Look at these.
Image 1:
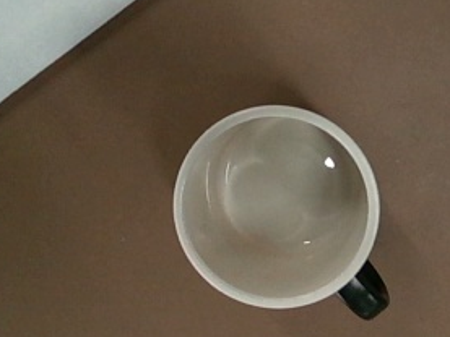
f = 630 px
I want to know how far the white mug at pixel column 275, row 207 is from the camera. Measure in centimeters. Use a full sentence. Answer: The white mug at pixel column 275, row 207 sits 37cm from the camera.
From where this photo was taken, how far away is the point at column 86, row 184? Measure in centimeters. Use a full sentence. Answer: The scene depth at the point at column 86, row 184 is 39cm.
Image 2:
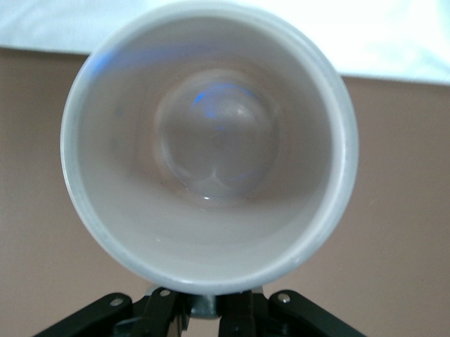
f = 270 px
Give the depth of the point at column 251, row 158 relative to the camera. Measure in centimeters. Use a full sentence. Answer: In this image, the depth of the point at column 251, row 158 is roughly 17cm.
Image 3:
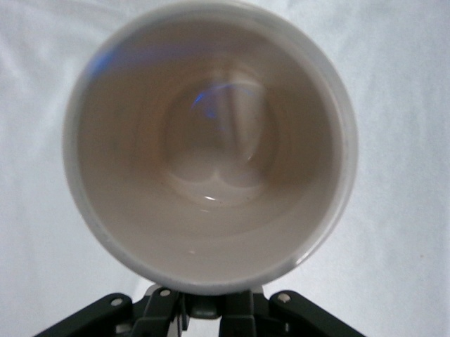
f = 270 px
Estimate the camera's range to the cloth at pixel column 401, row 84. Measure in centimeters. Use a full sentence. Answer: The cloth at pixel column 401, row 84 lies at roughly 25cm from the camera.
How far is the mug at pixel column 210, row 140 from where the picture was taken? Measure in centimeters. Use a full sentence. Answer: In camera coordinates, the mug at pixel column 210, row 140 has a depth of 17cm.
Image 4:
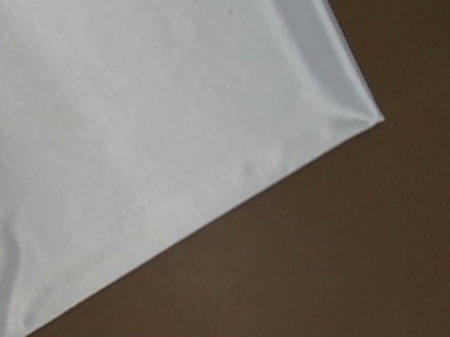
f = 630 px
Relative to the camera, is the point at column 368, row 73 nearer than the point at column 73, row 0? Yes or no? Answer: No
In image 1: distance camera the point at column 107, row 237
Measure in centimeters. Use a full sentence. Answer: The distance from the camera to the point at column 107, row 237 comes out to 39cm.
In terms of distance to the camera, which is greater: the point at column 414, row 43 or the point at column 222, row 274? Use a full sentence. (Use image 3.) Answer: From the camera's viewpoint, the farther of the point at column 414, row 43 and the point at column 222, row 274 is the point at column 414, row 43.
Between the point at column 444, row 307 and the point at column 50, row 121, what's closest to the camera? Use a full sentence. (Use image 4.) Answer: Comparing the point at column 444, row 307 with the point at column 50, row 121, the nearer to the camera is the point at column 50, row 121.
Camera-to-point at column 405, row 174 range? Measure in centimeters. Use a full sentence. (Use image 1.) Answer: In camera coordinates, the point at column 405, row 174 has a depth of 36cm.
